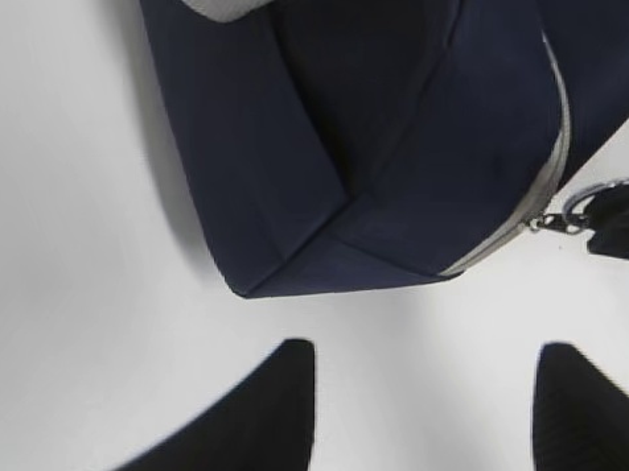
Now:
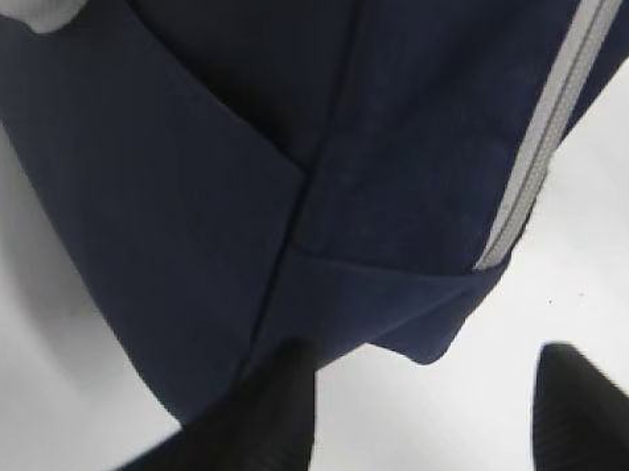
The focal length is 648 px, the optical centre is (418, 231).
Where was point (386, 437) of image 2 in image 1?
[387, 308]
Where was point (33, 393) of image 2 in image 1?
[129, 187]
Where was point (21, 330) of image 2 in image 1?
[130, 138]
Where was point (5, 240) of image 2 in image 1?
[133, 68]
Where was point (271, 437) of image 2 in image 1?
on the gripper
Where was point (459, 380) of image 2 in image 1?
[459, 285]
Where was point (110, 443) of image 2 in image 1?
[176, 242]
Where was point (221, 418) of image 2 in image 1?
on the gripper
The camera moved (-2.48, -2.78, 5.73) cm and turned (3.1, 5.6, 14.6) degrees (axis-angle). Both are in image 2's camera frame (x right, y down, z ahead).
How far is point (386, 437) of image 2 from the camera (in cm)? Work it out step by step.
In image 1: (387, 308)
Lens distortion: small
Corrected for the turn = (387, 308) rotated by (-3.1, -5.6, -14.6) degrees = (349, 358)
Shift in y = 358 - 437 = -79 px
Pixels from centre = 358 - 231 = 127 px
Depth = (focal length * move down - pixels from centre * move ahead) / shift = (648 * (-2.78) - 127 * 5.73) / (-79) = (-1801.44 - 727.71) / (-79) = -2529.15 / (-79) = 32.0 cm
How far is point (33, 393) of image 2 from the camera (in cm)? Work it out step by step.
In image 1: (129, 187)
Lens distortion: small
Corrected for the turn = (129, 187) rotated by (-3.1, -5.6, -14.6) degrees = (52, 307)
Shift in y = 307 - 393 = -86 px
Pixels from centre = 307 - 231 = 76 px
Depth = (focal length * move down - pixels from centre * move ahead) / shift = (648 * (-2.78) - 76 * 5.73) / (-86) = (-1801.44 - 435.48) / (-86) = -2236.92 / (-86) = 26.0 cm
